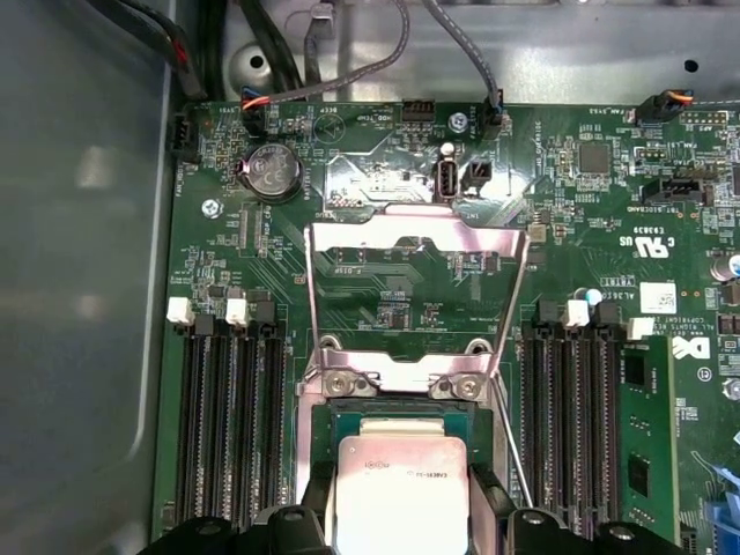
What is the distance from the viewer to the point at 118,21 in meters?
0.13

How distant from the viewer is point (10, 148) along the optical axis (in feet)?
0.34

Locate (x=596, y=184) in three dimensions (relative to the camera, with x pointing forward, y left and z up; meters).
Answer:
(0.173, -0.086, 0.038)

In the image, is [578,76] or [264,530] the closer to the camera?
[264,530]

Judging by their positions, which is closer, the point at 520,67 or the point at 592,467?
the point at 592,467

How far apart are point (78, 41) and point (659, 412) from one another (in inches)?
7.87

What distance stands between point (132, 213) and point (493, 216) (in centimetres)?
12.9

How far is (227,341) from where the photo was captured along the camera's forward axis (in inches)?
6.51

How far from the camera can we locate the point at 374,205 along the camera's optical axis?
0.573 ft

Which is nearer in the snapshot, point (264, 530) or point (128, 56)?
point (264, 530)

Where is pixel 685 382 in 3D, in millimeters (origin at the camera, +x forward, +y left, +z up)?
(164, -114, -36)

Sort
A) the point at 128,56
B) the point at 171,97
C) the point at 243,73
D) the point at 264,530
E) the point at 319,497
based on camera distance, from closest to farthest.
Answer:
the point at 264,530 → the point at 319,497 → the point at 128,56 → the point at 171,97 → the point at 243,73

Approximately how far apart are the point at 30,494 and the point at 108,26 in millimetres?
134

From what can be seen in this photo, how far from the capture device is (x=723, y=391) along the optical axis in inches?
6.44

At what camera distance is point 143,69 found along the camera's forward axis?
0.16m

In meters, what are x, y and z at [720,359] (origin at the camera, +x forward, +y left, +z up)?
(0.165, -0.128, -0.028)

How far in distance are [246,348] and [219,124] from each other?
0.291 ft

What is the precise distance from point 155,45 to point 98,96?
1.03 inches

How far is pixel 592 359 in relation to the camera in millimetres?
161

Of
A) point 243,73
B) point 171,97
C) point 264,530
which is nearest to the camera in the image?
point 264,530

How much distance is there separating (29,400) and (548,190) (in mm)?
176

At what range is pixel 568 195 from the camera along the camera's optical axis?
0.17 metres

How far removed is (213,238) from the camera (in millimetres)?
175
